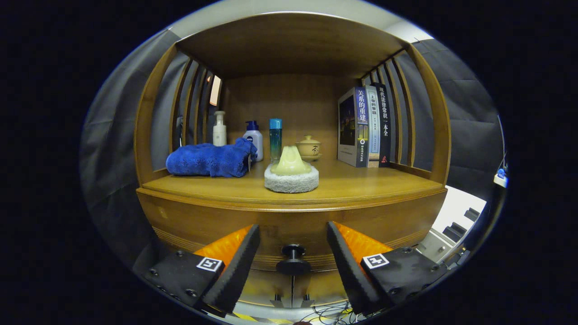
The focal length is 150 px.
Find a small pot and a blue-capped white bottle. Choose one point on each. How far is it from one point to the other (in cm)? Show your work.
Small pot: at (308, 146), depth ≈ 41.6 cm
Blue-capped white bottle: at (254, 136), depth ≈ 42.1 cm
Difference in the image plane ≈ 16.6 cm
Depth difference = 42.1 - 41.6 = 0.5 cm
Straight-line distance = √(difference in the image plane² + depth difference²) = √(16.6² + 0.5²) = 16.6 cm
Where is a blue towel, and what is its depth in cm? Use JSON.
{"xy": [203, 159], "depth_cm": 22.3}
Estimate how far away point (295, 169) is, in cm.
17.3
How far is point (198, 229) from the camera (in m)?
0.143
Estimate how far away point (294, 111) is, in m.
0.482
